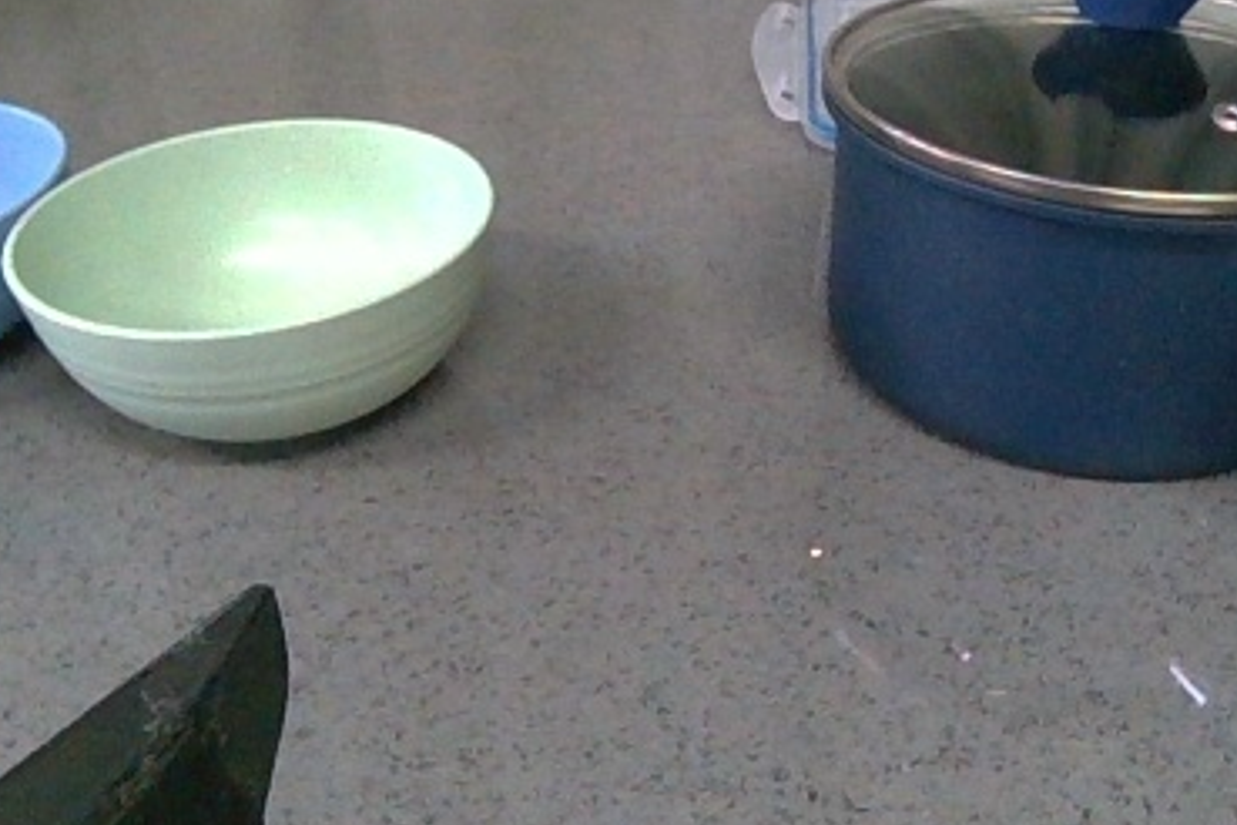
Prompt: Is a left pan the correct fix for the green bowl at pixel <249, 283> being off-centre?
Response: yes

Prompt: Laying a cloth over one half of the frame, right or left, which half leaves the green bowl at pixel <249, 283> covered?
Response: left

